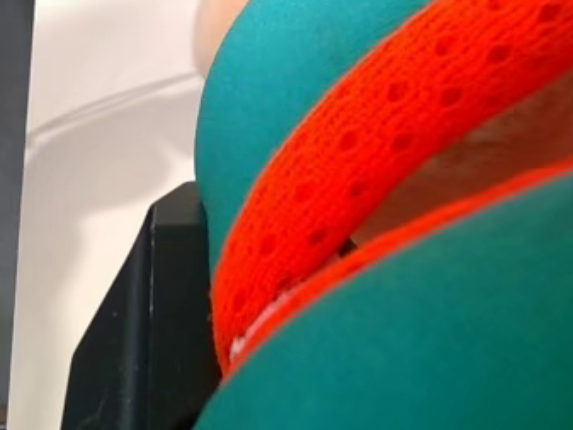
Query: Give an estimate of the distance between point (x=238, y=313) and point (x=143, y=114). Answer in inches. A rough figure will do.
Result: 15 in
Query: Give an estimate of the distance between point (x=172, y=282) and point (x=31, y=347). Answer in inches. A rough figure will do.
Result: 11 in
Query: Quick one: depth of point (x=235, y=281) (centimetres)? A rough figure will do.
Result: 6 cm
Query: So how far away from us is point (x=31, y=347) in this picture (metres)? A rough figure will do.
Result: 0.31 m
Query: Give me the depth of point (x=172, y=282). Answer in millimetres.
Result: 68 mm
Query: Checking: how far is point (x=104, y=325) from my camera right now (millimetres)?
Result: 69 mm
